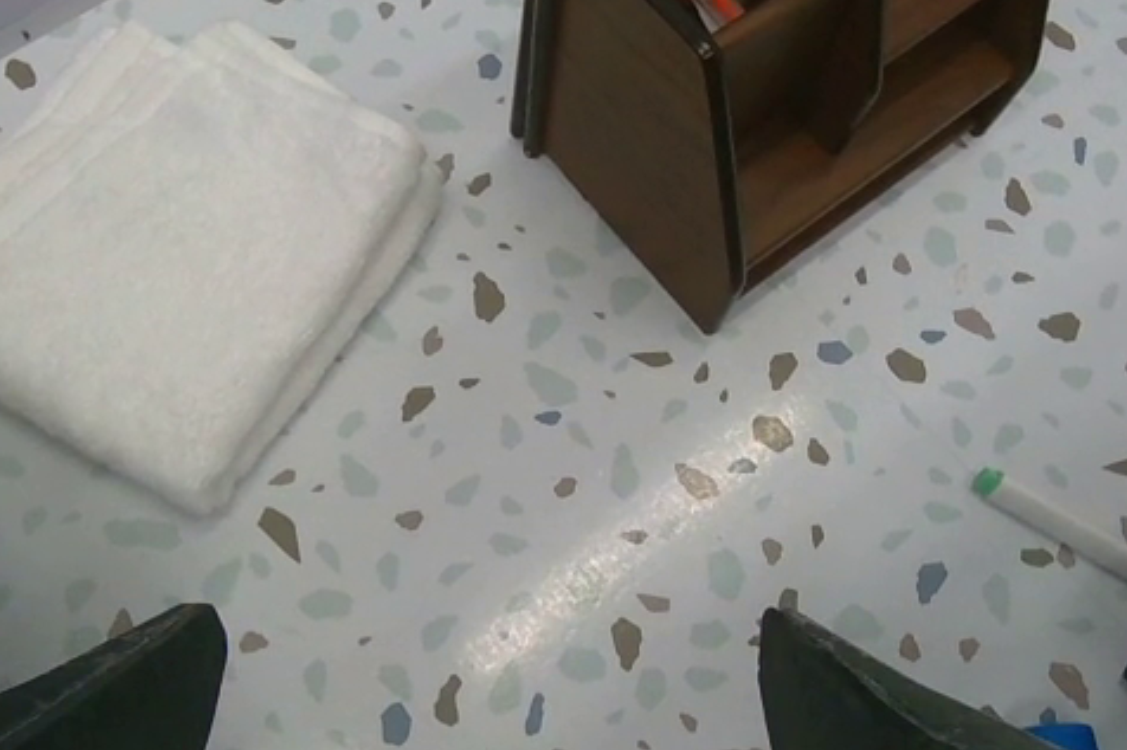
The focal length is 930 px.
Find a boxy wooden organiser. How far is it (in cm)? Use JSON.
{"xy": [725, 145], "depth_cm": 32.0}
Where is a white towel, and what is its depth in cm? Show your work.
Position in the image: (157, 270)
Edge pixels: (27, 418), (295, 62)
Size in pixels = √((295 − 27)² + (418 − 62)²) = 446 px
Real size ≈ 19.5 cm
Distance from the camera = focal length × real size ÷ size in pixels = 930 × 19.5 ÷ 446 = 40.7 cm
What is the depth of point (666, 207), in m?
0.373
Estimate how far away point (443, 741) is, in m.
0.355
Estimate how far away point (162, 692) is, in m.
0.123
